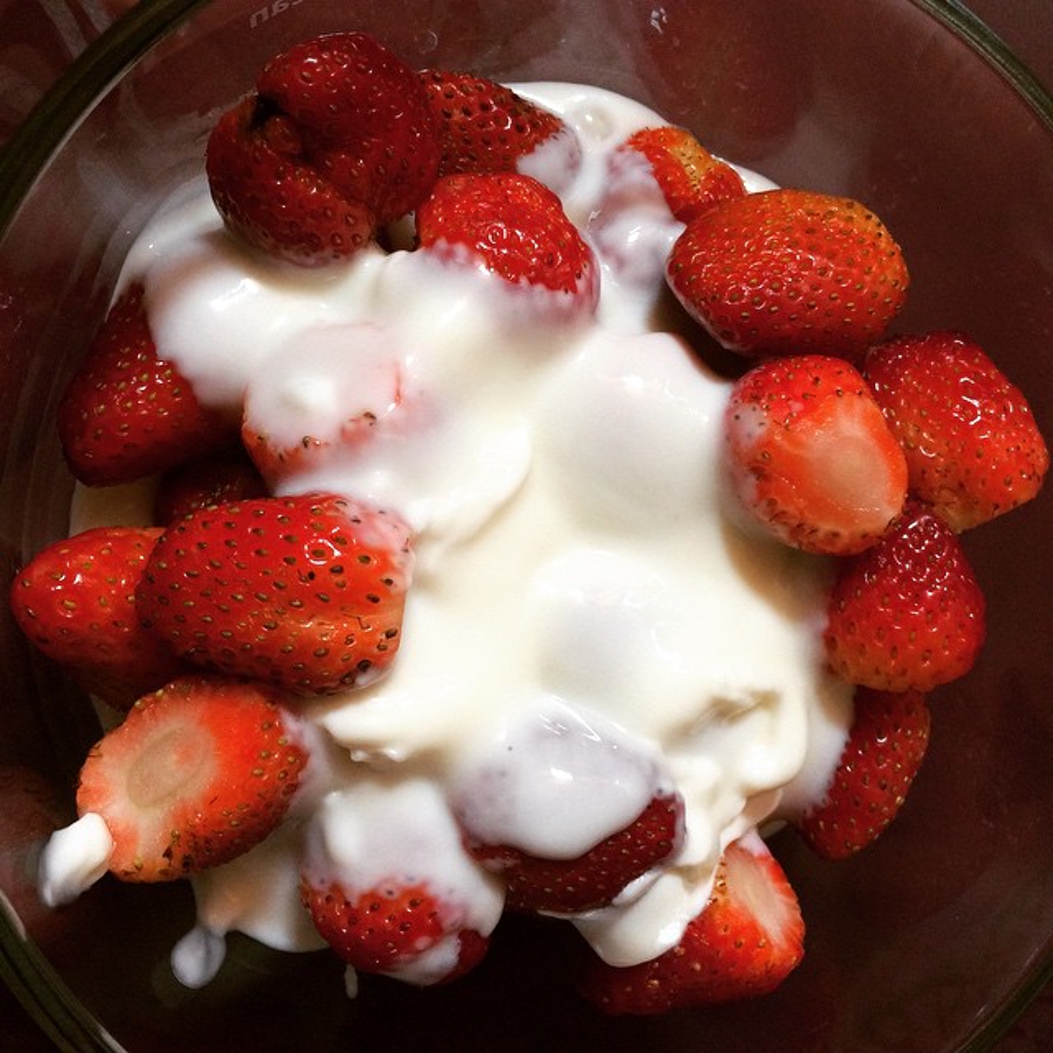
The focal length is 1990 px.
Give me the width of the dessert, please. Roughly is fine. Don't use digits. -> Fifteen centimetres
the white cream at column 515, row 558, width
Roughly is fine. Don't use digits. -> Eleven centimetres
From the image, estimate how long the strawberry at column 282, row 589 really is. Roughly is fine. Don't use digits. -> Four centimetres
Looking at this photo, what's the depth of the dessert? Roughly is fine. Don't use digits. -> Twenty-nine centimetres
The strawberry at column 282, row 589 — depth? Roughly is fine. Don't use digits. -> Twenty-seven centimetres
